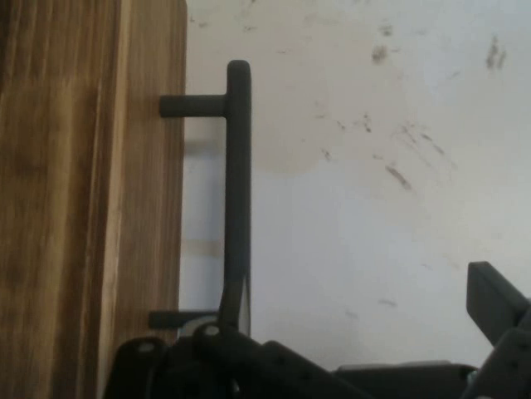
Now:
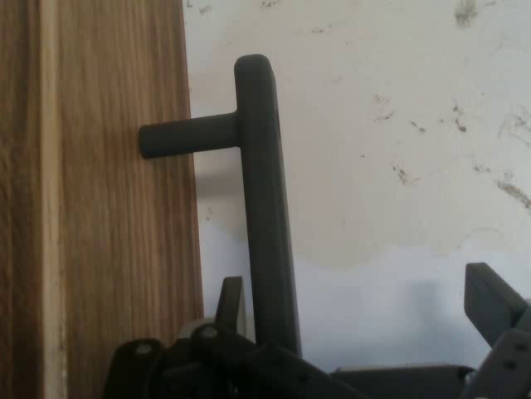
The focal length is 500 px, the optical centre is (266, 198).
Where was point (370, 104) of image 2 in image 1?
[311, 106]
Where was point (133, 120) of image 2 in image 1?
[157, 91]
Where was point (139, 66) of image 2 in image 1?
[163, 57]
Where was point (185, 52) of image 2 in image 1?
[186, 53]
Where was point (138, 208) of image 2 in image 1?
[156, 147]
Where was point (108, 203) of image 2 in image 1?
[143, 137]
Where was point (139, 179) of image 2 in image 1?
[158, 129]
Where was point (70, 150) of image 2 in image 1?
[131, 100]
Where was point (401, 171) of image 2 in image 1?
[327, 153]
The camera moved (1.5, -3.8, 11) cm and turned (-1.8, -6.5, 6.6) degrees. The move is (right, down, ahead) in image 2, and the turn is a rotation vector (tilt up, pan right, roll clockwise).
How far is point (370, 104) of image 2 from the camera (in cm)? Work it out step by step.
Match in image 1: (311, 106)
Lens distortion: small
Without the rotation = (311, 106) rotated by (1.8, 6.5, -6.6) degrees = (357, 80)
Shift in y = 80 − 104 = -24 px
Pixels from centre = 80 − 198 = -118 px
Depth = (focal length × move down − pixels from centre × move ahead) ÷ shift = (500 × (-3.8) − (-118) × 11) ÷ (-24) = (-1900 − (-1298)) ÷ (-24) = -602 ÷ (-24) = 25.1 cm
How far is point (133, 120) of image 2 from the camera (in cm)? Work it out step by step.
Match in image 1: (157, 91)
Lens distortion: small
Without the rotation = (157, 91) rotated by (1.8, 6.5, -6.6) degrees = (202, 87)
Shift in x = 202 − 133 = 69 px
Pixels from centre = 202 − 266 = -64 px
Depth = (focal length × move right − pixels from centre × move ahead) ÷ shift = (500 × 1.5 − (-64) × 11) ÷ 69 = (750 − (-704)) ÷ 69 = 1454 ÷ 69 = 21.1 cm
